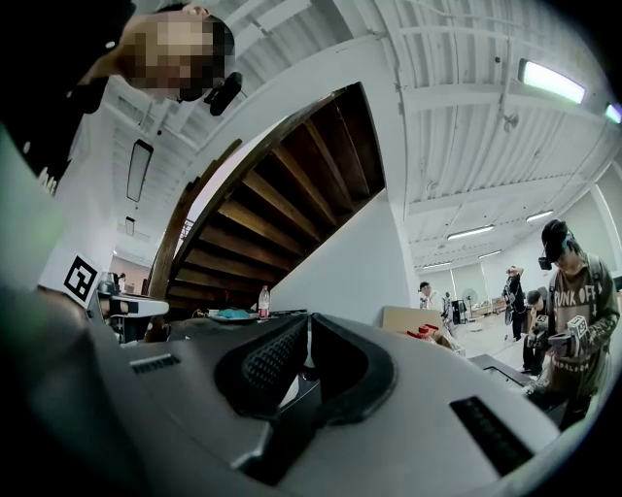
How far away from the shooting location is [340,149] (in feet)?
3.692

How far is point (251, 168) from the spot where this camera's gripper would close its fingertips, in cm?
98.0

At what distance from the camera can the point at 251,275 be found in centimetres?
161.5

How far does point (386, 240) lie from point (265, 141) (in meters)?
1.488

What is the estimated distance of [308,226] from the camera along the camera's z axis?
5.131ft

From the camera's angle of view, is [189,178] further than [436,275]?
No

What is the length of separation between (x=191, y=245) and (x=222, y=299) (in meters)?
0.993

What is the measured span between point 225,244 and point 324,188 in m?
1.042

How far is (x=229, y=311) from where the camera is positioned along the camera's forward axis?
2.632 ft

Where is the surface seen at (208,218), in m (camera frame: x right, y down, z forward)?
(-0.720, -0.192, 0.892)

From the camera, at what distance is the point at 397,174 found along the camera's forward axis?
1.297 metres

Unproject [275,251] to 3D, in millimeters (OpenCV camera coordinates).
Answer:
(-429, 64, 1698)

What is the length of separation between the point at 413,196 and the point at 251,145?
220.3 centimetres

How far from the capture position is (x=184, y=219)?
1.195 meters

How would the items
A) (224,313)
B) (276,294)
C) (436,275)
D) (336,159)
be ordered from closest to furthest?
1. (224,313)
2. (336,159)
3. (276,294)
4. (436,275)

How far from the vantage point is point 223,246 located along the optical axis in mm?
1145

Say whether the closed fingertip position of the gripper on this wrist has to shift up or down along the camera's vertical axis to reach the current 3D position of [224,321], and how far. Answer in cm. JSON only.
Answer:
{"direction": "down", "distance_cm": 32.4}

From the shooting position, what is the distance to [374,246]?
5.201 feet

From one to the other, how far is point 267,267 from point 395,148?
191.0cm

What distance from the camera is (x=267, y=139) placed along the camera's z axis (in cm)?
81.5

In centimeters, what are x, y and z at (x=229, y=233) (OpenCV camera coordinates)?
(-73.7, -11.7, 121.8)

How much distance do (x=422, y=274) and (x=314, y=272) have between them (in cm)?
361.5

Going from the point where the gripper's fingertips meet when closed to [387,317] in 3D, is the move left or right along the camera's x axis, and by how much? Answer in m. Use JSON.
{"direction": "right", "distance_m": 0.722}

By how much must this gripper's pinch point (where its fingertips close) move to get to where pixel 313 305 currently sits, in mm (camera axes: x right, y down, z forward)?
(23, 648, 1572)

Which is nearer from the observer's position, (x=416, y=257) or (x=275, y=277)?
(x=275, y=277)

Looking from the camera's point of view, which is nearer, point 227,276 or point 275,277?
point 227,276

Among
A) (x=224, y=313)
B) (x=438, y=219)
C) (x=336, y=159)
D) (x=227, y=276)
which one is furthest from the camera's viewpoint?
(x=438, y=219)
